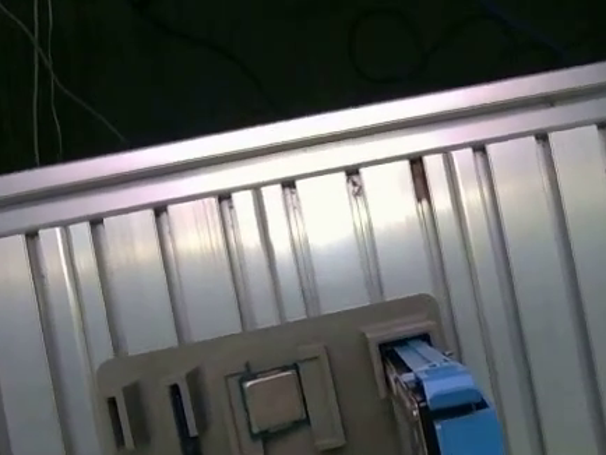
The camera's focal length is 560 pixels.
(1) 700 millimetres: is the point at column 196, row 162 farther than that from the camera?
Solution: no
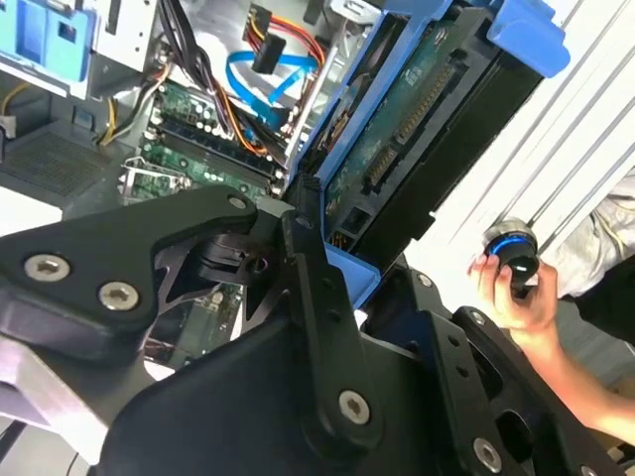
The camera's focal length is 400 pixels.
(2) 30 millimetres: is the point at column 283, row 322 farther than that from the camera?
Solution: yes
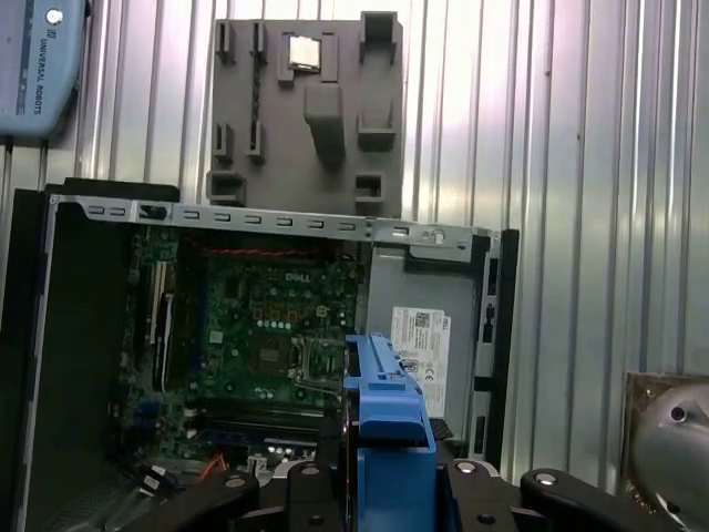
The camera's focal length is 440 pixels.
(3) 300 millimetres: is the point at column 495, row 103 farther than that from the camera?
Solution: yes
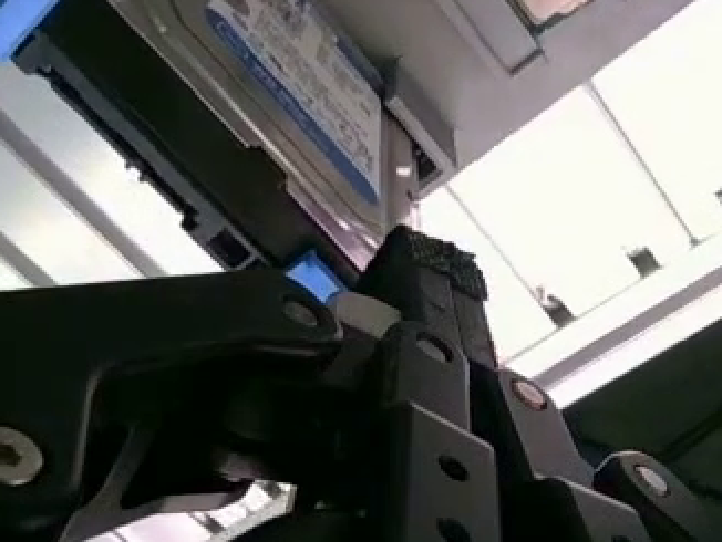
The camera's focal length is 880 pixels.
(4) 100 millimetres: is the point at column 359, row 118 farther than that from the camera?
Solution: yes
